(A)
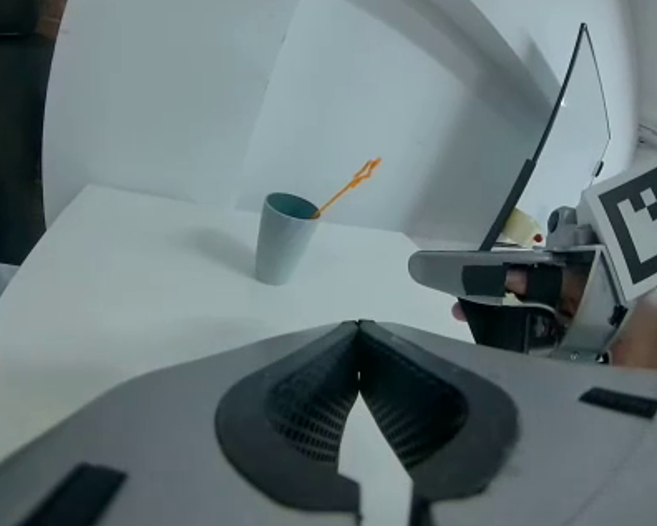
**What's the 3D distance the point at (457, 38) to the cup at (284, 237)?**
approx. 872 millimetres

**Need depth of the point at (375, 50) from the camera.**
approx. 519 millimetres

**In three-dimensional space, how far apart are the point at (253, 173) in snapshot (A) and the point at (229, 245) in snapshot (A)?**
approx. 319 millimetres

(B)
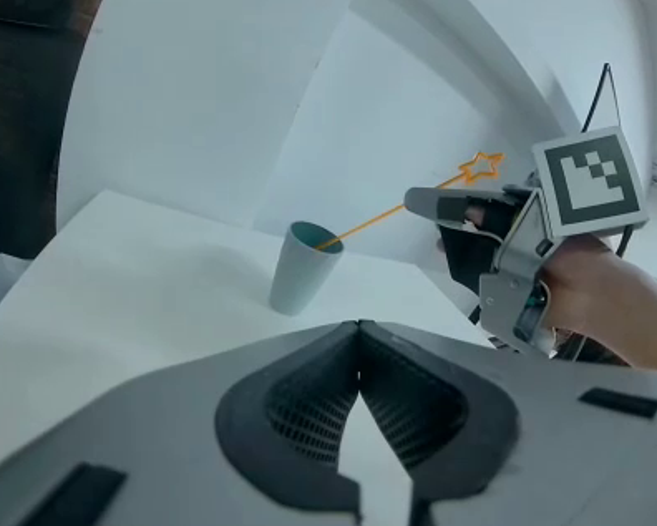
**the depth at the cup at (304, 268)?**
approx. 310 millimetres

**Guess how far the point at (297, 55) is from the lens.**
approx. 332 millimetres

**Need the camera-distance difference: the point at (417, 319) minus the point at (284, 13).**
approx. 206 millimetres

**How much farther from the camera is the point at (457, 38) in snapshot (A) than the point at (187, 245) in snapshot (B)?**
167 millimetres

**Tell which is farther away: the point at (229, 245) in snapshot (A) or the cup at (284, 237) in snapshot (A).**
the point at (229, 245) in snapshot (A)

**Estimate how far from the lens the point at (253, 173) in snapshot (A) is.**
approx. 639 millimetres

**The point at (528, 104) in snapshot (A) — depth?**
approx. 822 millimetres

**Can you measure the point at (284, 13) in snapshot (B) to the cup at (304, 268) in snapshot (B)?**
approx. 412 millimetres

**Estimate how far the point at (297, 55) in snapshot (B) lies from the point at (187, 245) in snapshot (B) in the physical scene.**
approx. 368 millimetres

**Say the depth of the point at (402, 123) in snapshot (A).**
approx. 694 millimetres

